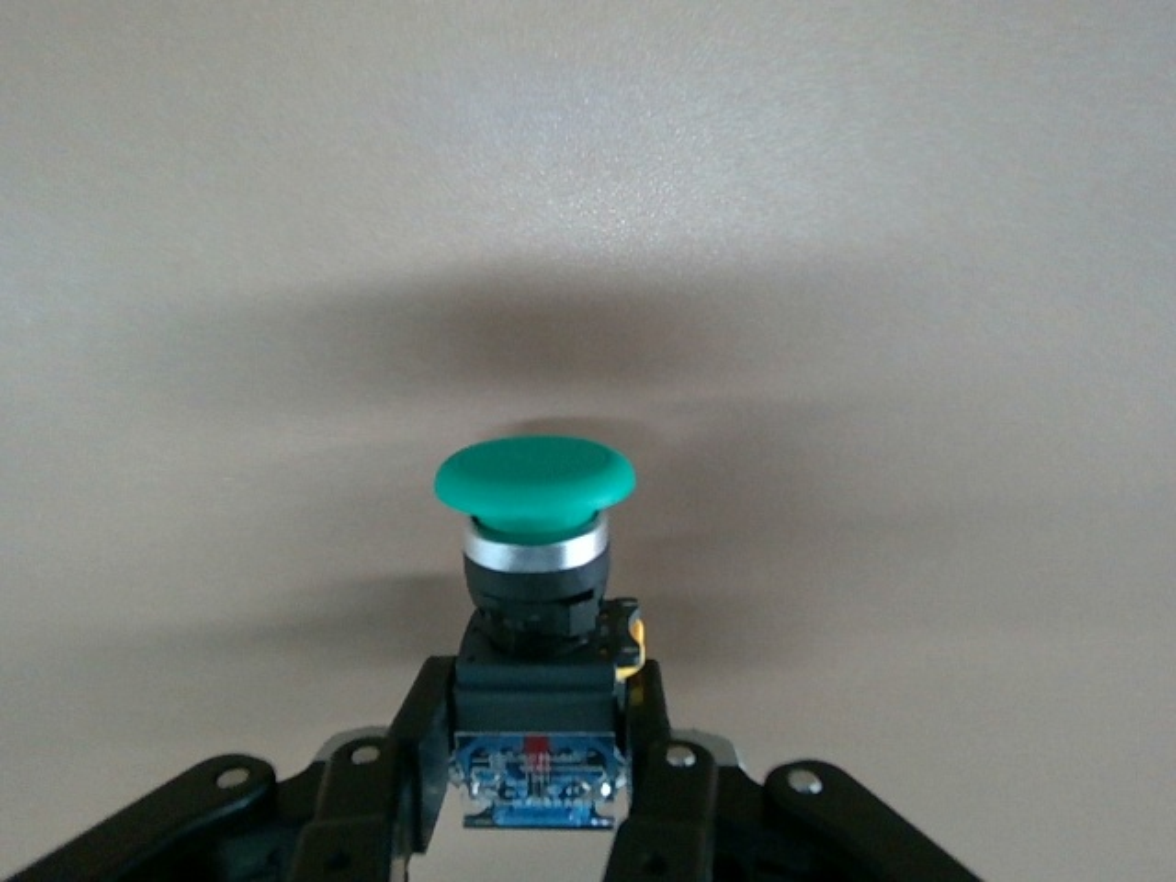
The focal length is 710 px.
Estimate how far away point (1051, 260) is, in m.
0.172
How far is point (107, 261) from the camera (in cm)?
17.6
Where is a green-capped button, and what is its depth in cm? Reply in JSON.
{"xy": [533, 487], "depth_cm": 12.9}
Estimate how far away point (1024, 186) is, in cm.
16.8
